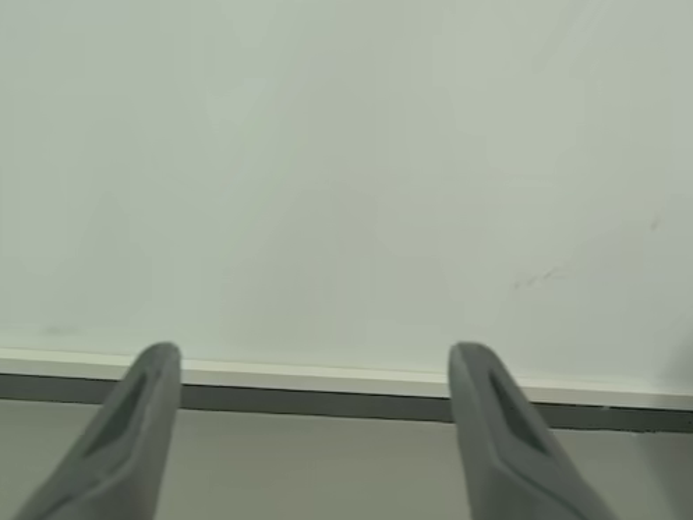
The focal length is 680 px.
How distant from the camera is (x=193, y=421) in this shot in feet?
2.41

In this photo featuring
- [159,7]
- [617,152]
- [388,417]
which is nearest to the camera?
[159,7]

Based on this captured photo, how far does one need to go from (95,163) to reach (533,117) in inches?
15.30

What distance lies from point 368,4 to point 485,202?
0.21 meters

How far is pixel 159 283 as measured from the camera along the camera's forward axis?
2.196 feet

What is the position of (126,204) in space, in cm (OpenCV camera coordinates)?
(-20.3, -5.1, 62.3)

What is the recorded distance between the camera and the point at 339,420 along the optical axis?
774mm

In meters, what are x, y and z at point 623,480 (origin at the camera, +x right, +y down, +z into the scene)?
(0.316, 0.250, 0.753)

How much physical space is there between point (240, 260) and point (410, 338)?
204 millimetres

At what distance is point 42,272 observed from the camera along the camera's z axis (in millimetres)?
651

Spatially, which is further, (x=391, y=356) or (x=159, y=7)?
(x=391, y=356)

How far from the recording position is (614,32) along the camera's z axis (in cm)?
58.5

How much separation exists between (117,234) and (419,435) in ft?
1.32

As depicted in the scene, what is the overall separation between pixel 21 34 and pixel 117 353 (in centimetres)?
32.5

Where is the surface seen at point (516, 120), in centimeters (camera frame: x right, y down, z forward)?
(14.9, -12.1, 61.7)

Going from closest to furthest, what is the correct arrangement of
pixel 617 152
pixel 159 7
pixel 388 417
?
pixel 159 7, pixel 617 152, pixel 388 417

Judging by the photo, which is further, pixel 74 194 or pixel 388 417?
pixel 388 417

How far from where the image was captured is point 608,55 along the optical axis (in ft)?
1.95

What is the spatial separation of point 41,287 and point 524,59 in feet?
1.63

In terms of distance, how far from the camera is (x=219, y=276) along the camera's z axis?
67.0 cm

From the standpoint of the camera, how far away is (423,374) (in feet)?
2.47

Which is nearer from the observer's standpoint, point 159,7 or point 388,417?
point 159,7

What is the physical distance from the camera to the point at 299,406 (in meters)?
0.76
